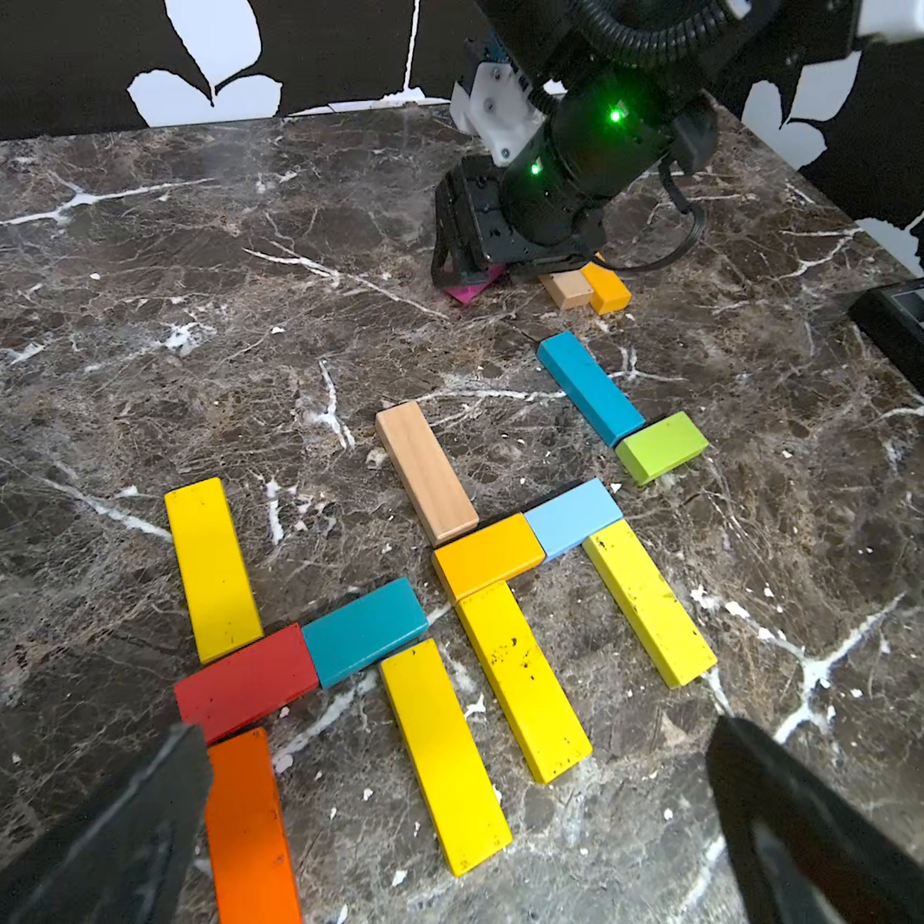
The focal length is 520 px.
The orange block at (x=245, y=816) - right of the hand or not?
=> No
Fingertips: closer than 400 millimetres to the red block at (x=260, y=678)?
=> Yes
Give me the side offset to the yellow block at (x=466, y=810), measured from the fingertips. A rough figure will do. Write numbers in words.
=> Right by seven millimetres
Find the distance between the yellow block at (x=466, y=810) and the camera. A rough figure will do. Write numbers in words.
=> Two hundred thirty-four millimetres
The orange block at (x=245, y=816): still ahead of the fingertips after they advance 90 millimetres in the direction they face?
=> No
